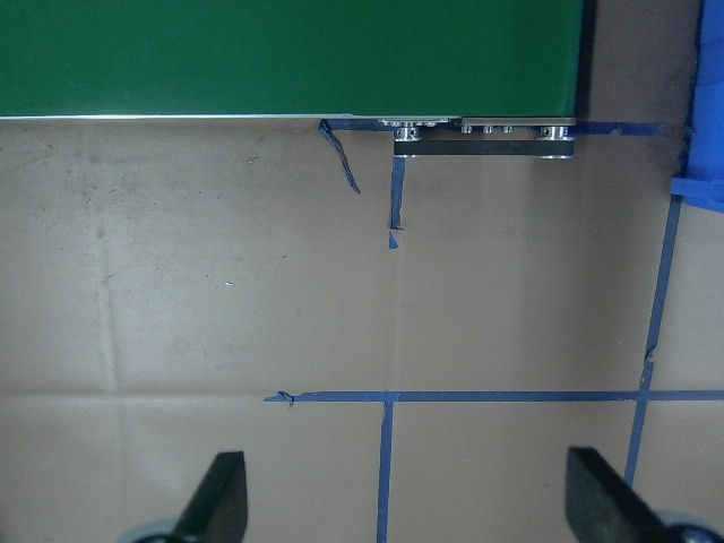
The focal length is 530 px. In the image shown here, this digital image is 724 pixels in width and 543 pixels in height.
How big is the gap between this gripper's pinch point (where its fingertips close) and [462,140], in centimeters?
26.6

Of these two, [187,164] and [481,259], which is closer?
[187,164]

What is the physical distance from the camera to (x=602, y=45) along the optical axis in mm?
415

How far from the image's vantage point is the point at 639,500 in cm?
11.6

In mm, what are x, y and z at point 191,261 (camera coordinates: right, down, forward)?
(-146, -8, 445)

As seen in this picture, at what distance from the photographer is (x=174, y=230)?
438 mm

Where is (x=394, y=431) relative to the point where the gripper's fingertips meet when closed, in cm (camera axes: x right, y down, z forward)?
(1.6, 9.1, 33.0)

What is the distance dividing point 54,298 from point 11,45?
206 millimetres

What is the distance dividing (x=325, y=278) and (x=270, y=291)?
0.158ft

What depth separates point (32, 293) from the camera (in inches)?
17.57

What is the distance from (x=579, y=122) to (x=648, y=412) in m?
0.279

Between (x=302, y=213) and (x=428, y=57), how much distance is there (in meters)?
0.160

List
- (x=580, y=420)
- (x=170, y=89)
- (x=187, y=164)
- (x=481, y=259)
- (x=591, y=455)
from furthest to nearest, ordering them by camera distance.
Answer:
(x=580, y=420) → (x=481, y=259) → (x=187, y=164) → (x=170, y=89) → (x=591, y=455)

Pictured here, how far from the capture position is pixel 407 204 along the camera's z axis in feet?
1.442

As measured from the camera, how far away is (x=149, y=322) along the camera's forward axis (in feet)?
1.498

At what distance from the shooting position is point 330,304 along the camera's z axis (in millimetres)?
458

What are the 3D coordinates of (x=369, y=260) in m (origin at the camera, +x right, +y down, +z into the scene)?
(0.004, -0.009, 0.450)

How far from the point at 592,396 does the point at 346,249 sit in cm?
26.7

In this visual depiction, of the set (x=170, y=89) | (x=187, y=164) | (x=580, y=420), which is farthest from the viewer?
(x=580, y=420)

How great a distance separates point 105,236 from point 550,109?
360 mm

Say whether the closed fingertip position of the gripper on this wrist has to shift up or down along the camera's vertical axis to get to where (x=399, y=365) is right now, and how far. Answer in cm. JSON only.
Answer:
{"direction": "down", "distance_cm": 2.7}

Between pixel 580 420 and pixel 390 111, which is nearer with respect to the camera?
pixel 390 111

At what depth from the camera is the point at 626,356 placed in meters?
0.480

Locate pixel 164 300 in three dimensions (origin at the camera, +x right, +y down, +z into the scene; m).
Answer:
(-0.172, 0.025, 0.452)

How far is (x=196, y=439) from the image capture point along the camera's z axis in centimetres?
48.5

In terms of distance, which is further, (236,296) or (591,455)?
(236,296)

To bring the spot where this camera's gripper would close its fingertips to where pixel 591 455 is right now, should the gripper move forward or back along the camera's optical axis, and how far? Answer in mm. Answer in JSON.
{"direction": "back", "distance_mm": 21}
